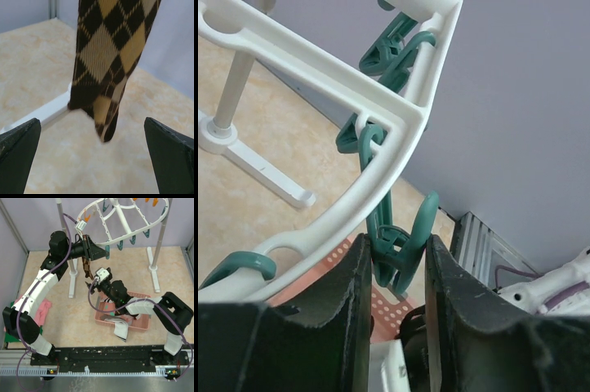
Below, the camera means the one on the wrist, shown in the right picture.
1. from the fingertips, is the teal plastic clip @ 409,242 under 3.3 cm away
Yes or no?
Yes.
